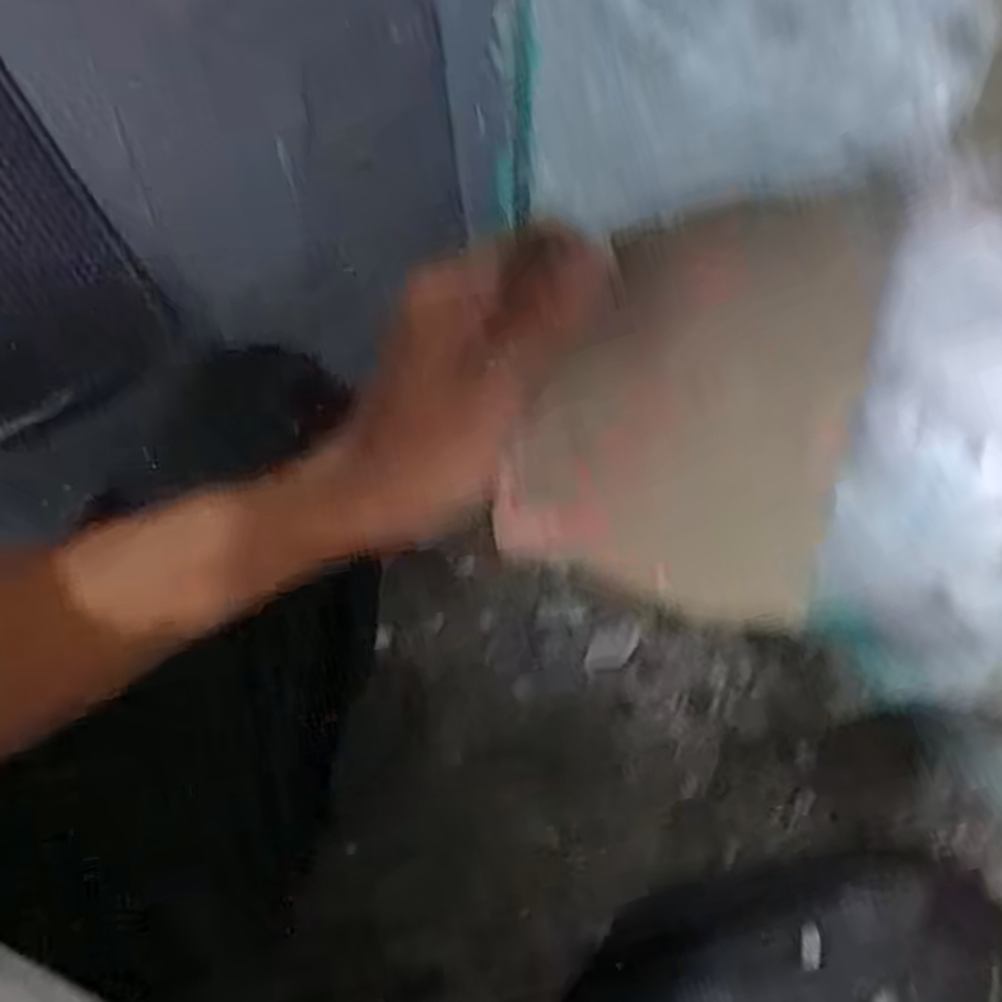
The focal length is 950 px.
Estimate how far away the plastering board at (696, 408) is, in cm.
35.9
